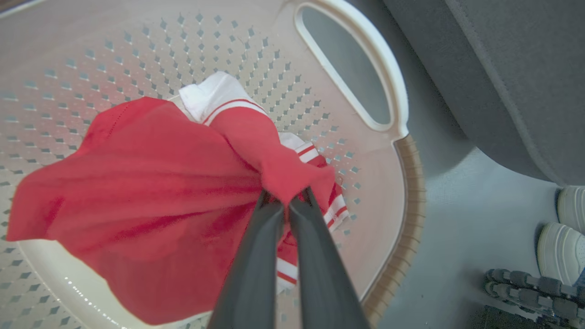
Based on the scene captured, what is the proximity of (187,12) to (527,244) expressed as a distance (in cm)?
65.7

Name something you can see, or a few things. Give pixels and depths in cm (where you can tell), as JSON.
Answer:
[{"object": "basket", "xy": [390, 87], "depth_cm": 11.1}, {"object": "red garment", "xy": [137, 201]}, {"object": "white panel", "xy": [210, 93]}]

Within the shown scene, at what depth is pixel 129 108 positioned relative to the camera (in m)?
0.195

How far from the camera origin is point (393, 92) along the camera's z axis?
11.1 centimetres

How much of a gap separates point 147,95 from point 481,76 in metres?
0.350

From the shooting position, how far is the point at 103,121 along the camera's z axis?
0.188 m

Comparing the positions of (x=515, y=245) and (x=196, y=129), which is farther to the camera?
(x=515, y=245)

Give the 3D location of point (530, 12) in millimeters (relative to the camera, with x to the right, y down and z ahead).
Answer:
(210, -128, 180)

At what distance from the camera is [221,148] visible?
0.151 m

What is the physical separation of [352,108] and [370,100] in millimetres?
227

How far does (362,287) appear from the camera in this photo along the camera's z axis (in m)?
0.122

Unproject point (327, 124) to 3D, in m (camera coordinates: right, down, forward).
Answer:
(0.027, -0.025, 0.164)

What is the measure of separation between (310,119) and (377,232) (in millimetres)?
94

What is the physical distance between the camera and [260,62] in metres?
0.171

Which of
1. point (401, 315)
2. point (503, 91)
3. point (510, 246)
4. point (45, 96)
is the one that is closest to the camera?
point (45, 96)

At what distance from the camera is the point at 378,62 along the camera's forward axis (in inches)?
4.28

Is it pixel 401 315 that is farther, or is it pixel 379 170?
pixel 401 315

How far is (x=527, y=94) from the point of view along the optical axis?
214mm
